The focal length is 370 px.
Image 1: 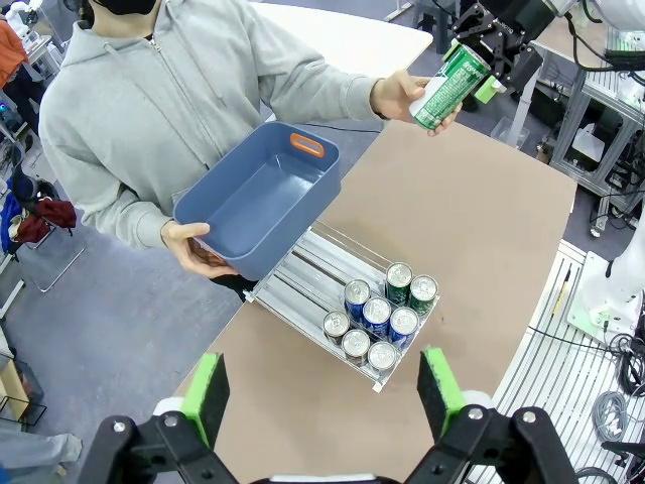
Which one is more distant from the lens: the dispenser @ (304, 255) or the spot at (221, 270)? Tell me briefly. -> The dispenser @ (304, 255) is deeper.
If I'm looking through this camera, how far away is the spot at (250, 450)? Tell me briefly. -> Its depth is about 68.6cm.
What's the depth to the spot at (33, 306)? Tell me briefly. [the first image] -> 197.8cm.
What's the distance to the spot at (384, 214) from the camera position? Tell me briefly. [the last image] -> Its depth is about 90.7cm.
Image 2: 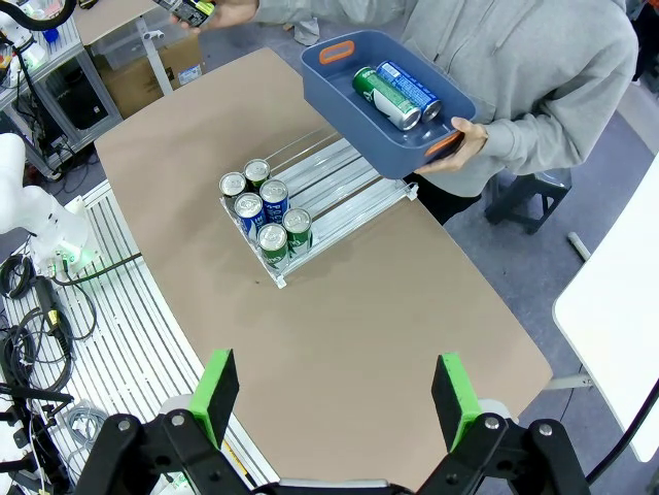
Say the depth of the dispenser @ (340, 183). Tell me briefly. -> Roughly 84.2cm.
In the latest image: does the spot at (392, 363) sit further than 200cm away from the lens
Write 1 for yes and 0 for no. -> 0
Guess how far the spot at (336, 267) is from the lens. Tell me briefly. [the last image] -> The camera is 77.5cm from the spot at (336, 267).
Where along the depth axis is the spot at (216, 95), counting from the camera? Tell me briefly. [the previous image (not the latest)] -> Close to 63.2cm.
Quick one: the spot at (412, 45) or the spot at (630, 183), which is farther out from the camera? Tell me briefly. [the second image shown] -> The spot at (630, 183) is deeper.
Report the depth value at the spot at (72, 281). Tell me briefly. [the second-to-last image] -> Estimated at 203.0cm.
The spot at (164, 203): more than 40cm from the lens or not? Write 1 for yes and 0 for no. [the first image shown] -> 1
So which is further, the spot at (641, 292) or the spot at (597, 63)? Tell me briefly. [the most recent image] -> The spot at (641, 292) is further.
